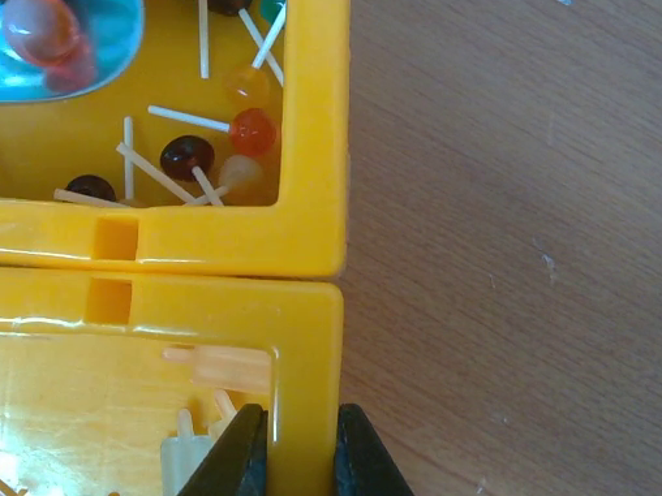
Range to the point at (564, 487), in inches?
5.7 in
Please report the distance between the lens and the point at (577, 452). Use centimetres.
14.7 cm
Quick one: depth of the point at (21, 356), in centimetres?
14.5 cm
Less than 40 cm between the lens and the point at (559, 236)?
yes
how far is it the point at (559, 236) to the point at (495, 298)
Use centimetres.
2.7 cm
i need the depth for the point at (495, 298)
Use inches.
6.0 in
